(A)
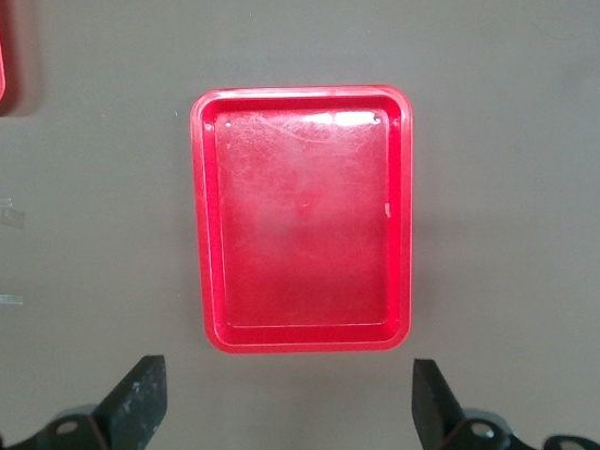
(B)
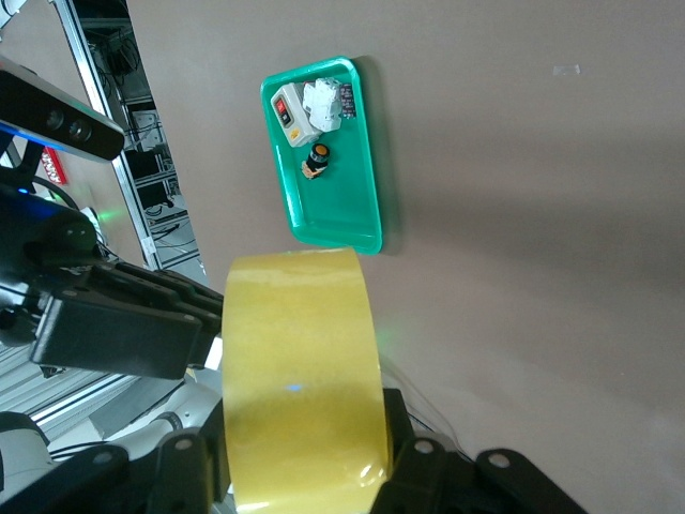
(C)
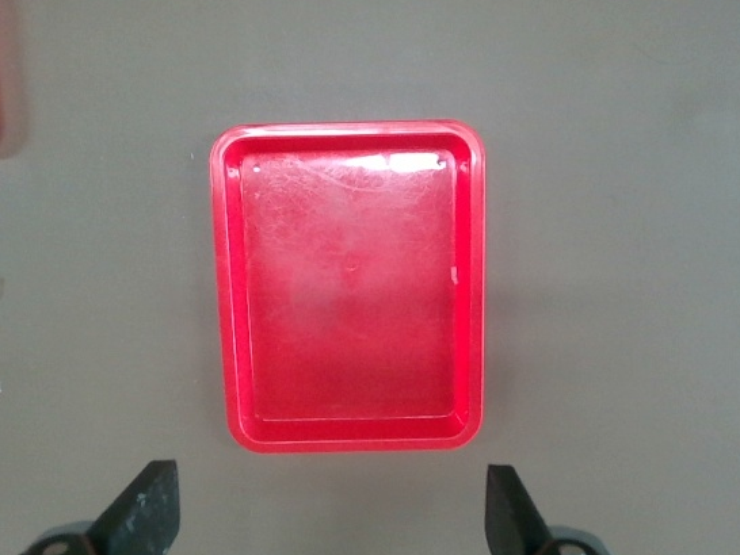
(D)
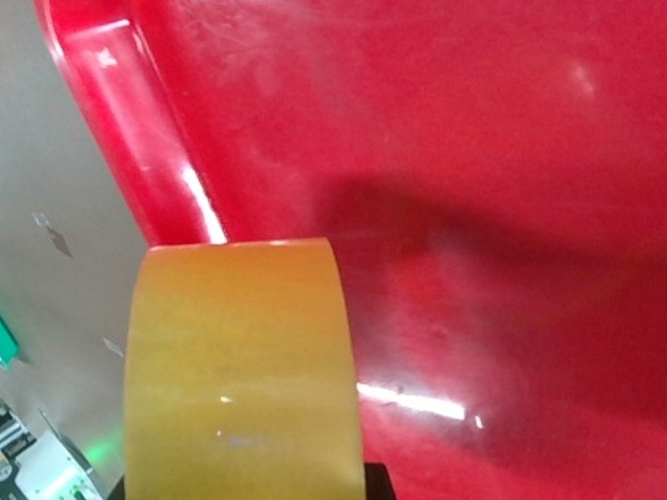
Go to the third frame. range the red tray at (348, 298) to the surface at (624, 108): 33.7 cm
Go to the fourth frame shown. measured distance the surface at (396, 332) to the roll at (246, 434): 11.8 cm
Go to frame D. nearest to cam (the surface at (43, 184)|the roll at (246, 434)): The roll at (246, 434)
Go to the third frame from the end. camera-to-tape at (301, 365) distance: 12.6 cm
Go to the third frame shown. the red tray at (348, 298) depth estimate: 55.0 cm
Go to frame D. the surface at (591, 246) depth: 15.8 cm
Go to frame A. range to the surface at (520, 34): 49.2 cm
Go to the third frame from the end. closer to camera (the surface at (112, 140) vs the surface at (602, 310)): The surface at (112, 140)
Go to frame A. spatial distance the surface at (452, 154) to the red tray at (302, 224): 21.1 cm
